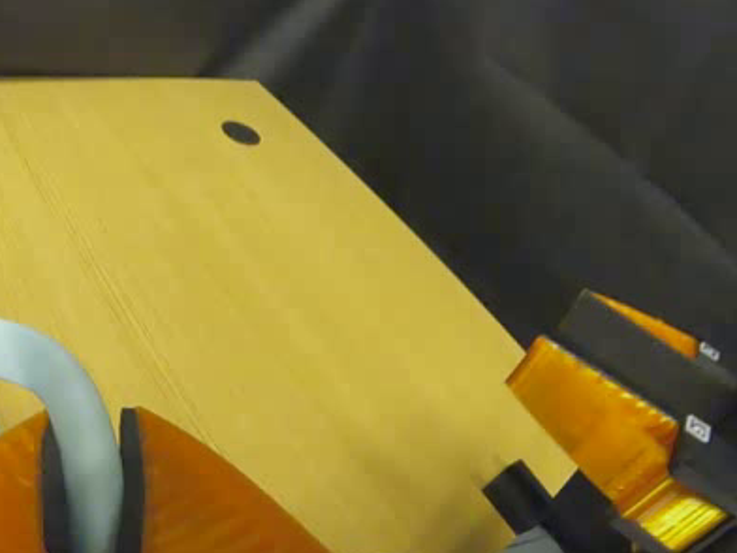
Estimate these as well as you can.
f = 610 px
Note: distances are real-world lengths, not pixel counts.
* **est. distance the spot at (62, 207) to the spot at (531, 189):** 76.0 cm
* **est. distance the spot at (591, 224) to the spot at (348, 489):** 68.3 cm
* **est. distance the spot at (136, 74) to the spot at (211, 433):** 57.2 cm
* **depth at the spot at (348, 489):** 45.7 cm
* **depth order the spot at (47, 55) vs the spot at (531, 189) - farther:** The spot at (531, 189)
